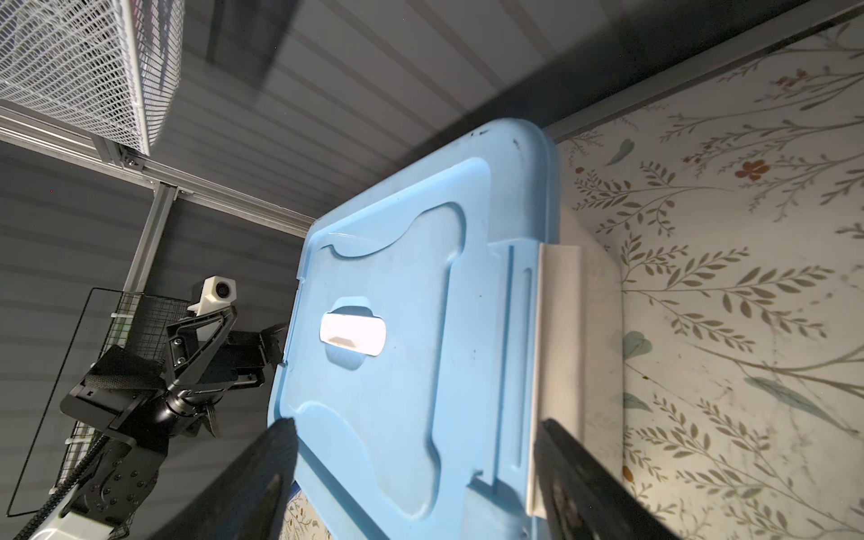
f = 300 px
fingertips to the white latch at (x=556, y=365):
60 mm
